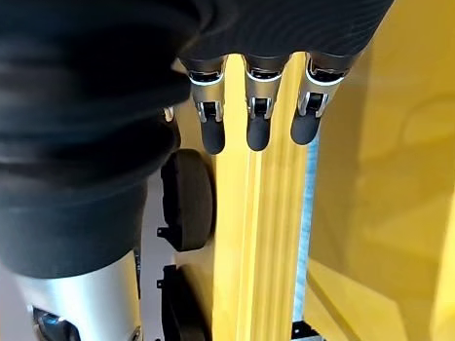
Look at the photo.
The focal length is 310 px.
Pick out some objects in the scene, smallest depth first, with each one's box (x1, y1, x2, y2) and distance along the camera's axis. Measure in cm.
black plastic part: [290, 109, 321, 145]; 15.1 cm
black plastic part: [201, 117, 225, 155]; 15.8 cm
black plastic part: [246, 115, 271, 152]; 16.0 cm

